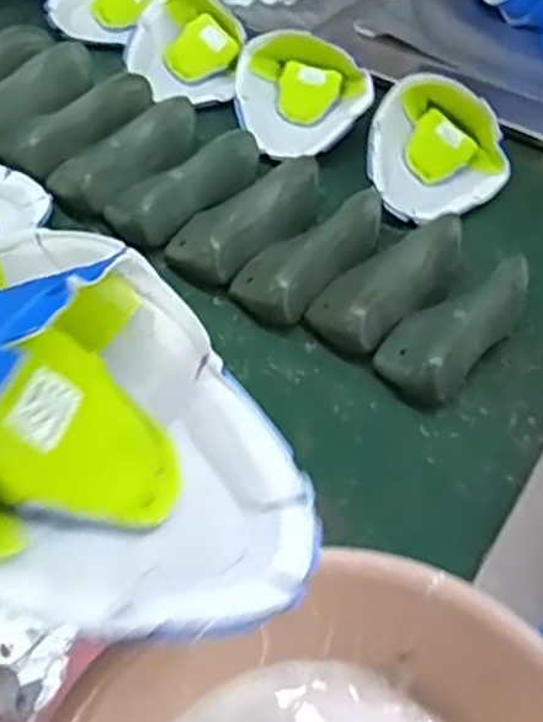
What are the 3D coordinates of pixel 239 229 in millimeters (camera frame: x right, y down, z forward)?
(-34, -142, 843)

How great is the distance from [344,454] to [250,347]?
16.0 centimetres

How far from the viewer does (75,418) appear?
356 mm

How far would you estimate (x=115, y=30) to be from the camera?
48.42 inches

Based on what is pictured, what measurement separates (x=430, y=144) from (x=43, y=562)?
2.684 feet

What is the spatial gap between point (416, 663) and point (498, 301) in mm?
400

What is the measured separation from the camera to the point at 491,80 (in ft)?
4.082

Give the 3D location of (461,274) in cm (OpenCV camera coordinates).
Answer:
(21.3, -9.6, 86.6)

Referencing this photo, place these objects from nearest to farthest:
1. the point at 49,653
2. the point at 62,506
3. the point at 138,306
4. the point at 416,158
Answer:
the point at 62,506
the point at 138,306
the point at 49,653
the point at 416,158

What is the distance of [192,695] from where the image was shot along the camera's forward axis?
0.477 metres

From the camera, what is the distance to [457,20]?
4.299 ft

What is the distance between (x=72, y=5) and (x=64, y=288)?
1.065 metres

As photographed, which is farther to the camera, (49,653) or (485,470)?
(485,470)

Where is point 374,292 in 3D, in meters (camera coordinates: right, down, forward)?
(0.103, -0.069, 0.774)

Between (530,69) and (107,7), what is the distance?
67.1cm

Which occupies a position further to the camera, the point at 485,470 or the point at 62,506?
the point at 485,470

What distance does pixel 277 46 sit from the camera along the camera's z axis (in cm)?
107.6

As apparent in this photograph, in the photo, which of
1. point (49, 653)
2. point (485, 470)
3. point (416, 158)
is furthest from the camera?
point (416, 158)

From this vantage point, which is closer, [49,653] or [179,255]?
[49,653]

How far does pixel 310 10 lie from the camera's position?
128.7cm

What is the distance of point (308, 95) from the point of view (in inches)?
42.35

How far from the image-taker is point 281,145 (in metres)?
1.049
